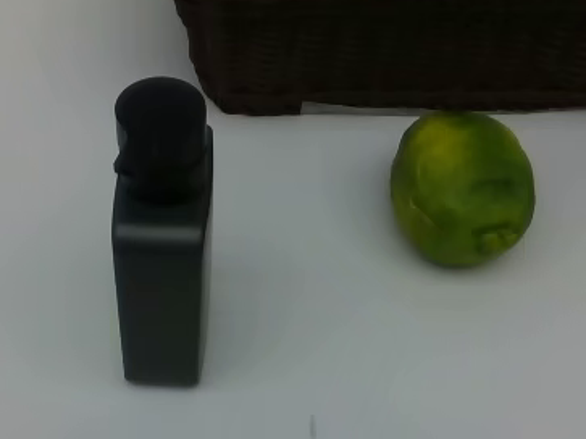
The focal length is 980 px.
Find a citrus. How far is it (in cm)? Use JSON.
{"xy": [462, 188], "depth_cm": 44.5}
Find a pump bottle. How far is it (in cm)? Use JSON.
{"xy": [160, 247], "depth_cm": 34.8}
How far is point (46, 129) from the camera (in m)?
0.53
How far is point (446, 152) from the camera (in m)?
0.45
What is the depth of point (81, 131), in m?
0.53
